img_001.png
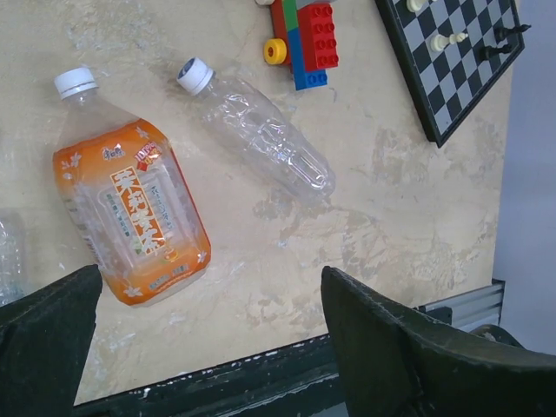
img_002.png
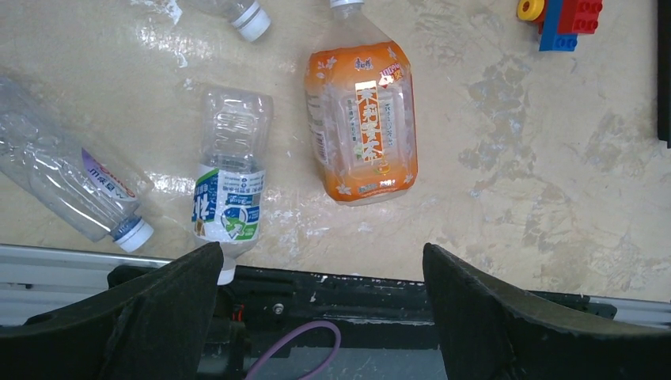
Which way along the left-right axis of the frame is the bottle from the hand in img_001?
Left.
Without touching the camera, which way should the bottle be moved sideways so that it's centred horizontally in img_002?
Right.
